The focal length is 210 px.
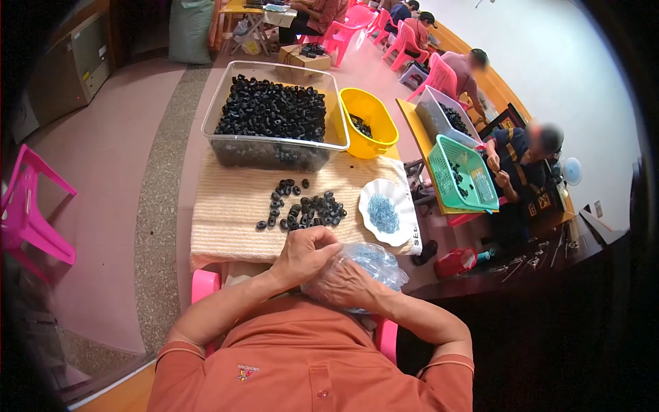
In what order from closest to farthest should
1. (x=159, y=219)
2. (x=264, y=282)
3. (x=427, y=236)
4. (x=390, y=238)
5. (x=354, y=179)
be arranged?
1. (x=264, y=282)
2. (x=390, y=238)
3. (x=354, y=179)
4. (x=159, y=219)
5. (x=427, y=236)

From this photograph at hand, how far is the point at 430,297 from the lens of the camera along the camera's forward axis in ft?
3.785

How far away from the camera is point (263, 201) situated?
0.464m

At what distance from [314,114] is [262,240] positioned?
354 mm

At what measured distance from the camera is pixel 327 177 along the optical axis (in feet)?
1.791

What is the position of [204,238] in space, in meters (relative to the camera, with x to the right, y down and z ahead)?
(-0.252, 0.061, 0.391)

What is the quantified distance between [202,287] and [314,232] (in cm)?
25.9

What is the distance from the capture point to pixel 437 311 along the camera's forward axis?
0.323 metres

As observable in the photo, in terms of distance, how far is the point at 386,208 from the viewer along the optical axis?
53.4cm

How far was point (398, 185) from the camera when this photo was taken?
62.1 cm

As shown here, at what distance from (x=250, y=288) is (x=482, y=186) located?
41.86 inches

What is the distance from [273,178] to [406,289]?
1.082 metres

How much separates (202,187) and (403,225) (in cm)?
52.6

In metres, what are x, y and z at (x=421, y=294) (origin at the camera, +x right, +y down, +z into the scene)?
(0.611, 0.539, 1.154)

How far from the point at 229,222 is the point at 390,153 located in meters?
0.564

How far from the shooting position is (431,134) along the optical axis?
32.45 inches

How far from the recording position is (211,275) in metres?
0.369

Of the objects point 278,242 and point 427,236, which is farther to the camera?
point 427,236

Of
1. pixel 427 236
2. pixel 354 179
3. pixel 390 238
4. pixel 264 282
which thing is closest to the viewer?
pixel 264 282

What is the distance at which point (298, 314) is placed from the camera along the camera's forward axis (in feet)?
1.102

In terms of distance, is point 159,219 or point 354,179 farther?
point 159,219

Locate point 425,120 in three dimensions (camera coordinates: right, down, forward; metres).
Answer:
(0.476, -0.419, 0.853)
